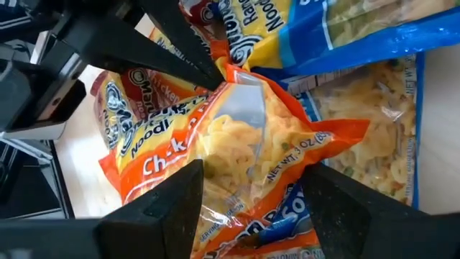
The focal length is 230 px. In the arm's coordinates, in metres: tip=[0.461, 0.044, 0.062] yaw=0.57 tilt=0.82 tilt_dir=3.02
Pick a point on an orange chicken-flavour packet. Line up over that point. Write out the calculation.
Orange chicken-flavour packet: pixel (237, 144)
Where the gripper would land: (251, 170)
Gap right in the image ≈ 0.002 m
Gap up in the image ≈ 0.011 m
Image right, in the arm's axes = (cos(yaw), sin(yaw)) = (cos(0.57), sin(0.57)) = (0.842, 0.540)
Image up, in the arm's axes = (-sin(yaw), cos(yaw)) = (-0.540, 0.842)
Move = gap right * image right + gap up * image up = 0.002 * (0.842, 0.540) + 0.011 * (-0.540, 0.842) = (-0.004, 0.010) m
Target = tip + move = (0.461, 0.044) + (-0.004, 0.010) = (0.457, 0.054) m
Length of the move = sqrt((-0.004)^2 + 0.010^2) = 0.011 m
Lined up to begin with (within 0.02 m)? 0.011 < 0.02, so yes
